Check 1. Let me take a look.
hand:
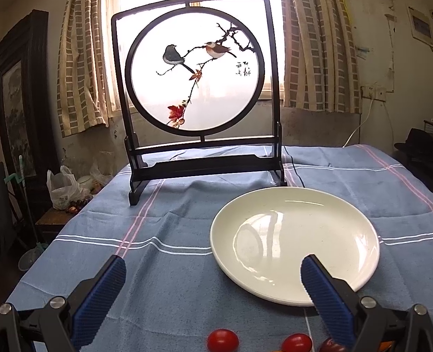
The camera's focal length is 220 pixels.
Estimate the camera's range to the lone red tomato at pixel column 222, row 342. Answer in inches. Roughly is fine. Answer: About 6 inches
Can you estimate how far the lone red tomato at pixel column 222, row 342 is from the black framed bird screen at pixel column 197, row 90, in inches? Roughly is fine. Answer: About 17 inches
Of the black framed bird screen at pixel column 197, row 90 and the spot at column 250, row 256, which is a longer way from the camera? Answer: The black framed bird screen at pixel column 197, row 90
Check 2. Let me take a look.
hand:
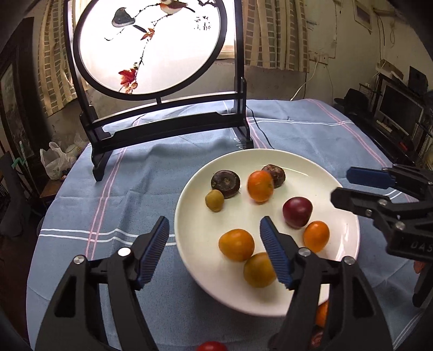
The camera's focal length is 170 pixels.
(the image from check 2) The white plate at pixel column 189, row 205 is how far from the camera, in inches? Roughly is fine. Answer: About 9 inches
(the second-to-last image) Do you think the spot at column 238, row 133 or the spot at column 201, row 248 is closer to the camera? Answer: The spot at column 201, row 248
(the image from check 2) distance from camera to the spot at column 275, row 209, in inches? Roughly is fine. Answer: About 9 inches
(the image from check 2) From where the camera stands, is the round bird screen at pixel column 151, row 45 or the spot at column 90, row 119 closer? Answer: The round bird screen at pixel column 151, row 45
